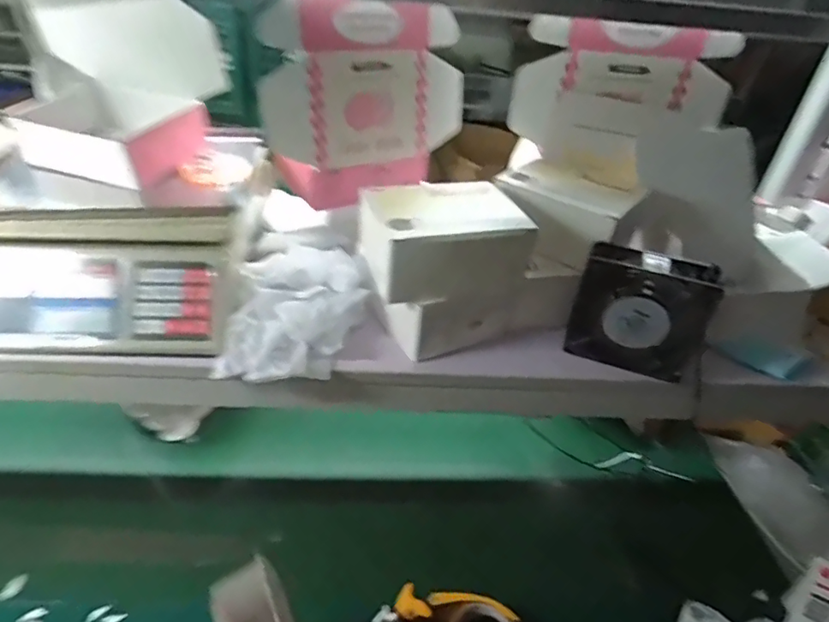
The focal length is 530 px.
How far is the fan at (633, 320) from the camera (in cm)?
53.2
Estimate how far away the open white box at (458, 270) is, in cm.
55.3
